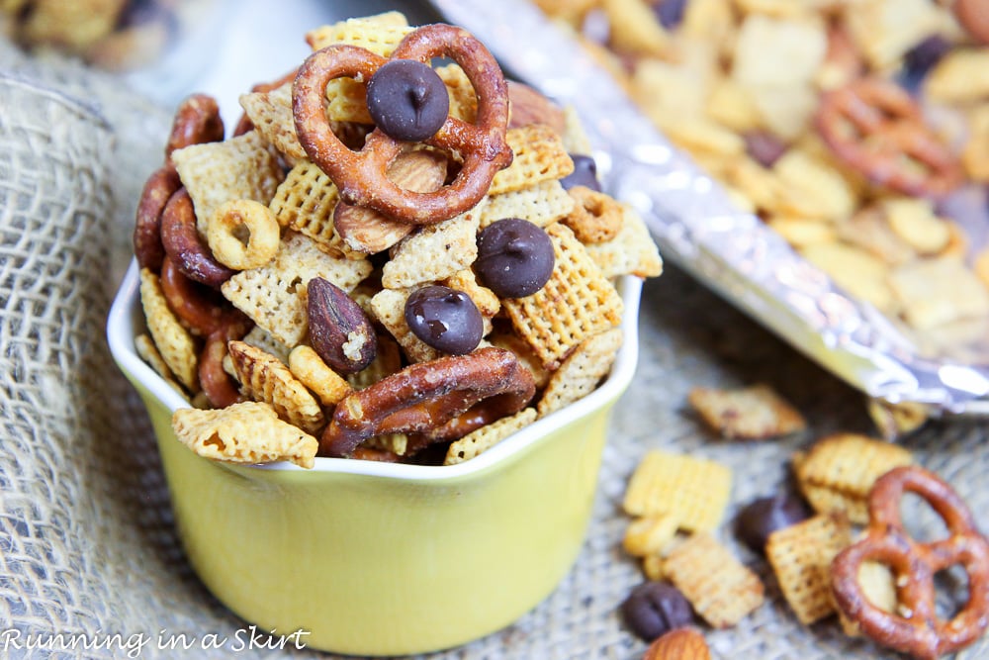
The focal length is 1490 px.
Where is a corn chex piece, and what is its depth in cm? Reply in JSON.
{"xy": [290, 285], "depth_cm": 28.4}
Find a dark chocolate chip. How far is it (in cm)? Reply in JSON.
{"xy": [407, 100], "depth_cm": 26.6}
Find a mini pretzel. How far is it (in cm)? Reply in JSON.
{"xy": [385, 149], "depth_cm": 27.3}
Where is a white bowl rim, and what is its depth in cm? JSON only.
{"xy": [388, 469], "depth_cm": 27.4}
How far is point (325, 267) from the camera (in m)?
0.28
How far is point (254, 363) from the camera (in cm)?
27.3
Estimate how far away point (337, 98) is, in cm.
28.1
